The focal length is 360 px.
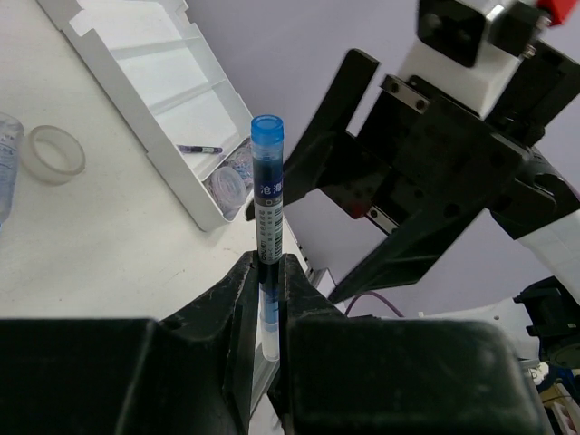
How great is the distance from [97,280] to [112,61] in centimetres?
24.5

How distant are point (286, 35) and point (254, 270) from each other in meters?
0.69

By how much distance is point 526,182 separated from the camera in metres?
0.27

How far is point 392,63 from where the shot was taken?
0.66 m

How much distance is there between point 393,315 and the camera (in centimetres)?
81.3

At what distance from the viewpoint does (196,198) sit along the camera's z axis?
46.2cm

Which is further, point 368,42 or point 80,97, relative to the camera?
point 368,42

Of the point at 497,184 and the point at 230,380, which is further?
the point at 497,184

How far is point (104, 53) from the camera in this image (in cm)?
39.3

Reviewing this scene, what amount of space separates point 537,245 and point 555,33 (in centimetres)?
39.2

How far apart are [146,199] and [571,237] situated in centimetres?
43.8

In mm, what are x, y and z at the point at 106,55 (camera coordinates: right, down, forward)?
(-198, -185, 394)

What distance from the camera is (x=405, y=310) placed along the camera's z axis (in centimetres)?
79.3

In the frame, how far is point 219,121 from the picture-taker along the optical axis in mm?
631

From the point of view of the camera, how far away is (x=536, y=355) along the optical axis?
16.57 inches

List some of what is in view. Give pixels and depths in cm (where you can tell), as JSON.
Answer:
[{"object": "tape ring", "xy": [53, 152]}, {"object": "pen", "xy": [265, 208], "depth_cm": 12.3}]

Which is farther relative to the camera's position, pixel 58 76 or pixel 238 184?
pixel 238 184

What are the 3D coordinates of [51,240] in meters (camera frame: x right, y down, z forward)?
(-0.201, 0.017, 0.306)
